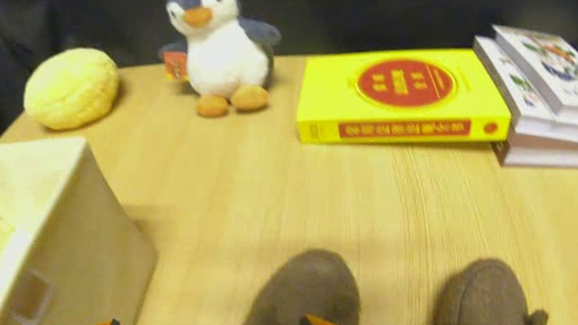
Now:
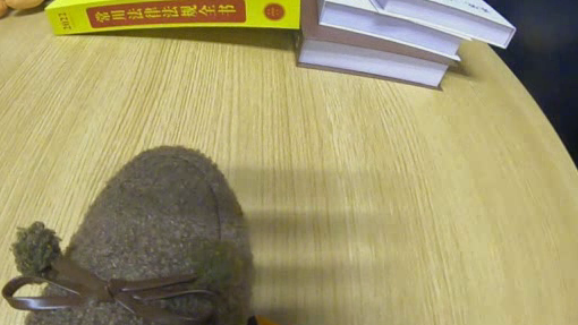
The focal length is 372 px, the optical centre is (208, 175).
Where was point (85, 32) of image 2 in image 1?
[332, 141]
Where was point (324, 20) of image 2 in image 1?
[519, 128]
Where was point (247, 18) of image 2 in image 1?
[471, 133]
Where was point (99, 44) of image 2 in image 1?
[350, 154]
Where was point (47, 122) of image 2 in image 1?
[349, 237]
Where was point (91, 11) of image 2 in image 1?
[342, 126]
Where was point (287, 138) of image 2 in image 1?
[514, 236]
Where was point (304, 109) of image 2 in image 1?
[517, 207]
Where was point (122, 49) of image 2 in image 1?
[373, 159]
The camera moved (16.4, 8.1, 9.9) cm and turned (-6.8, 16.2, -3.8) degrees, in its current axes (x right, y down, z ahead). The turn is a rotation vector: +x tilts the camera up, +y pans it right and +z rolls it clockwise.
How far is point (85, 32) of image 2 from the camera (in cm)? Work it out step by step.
Match in image 1: (332, 141)
Lens distortion: too large to triangulate
Depth by eye ≈ 35.8 cm
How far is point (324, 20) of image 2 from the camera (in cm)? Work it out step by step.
Match in image 1: (519, 128)
Lens distortion: too large to triangulate
Depth by eye ≈ 30.9 cm
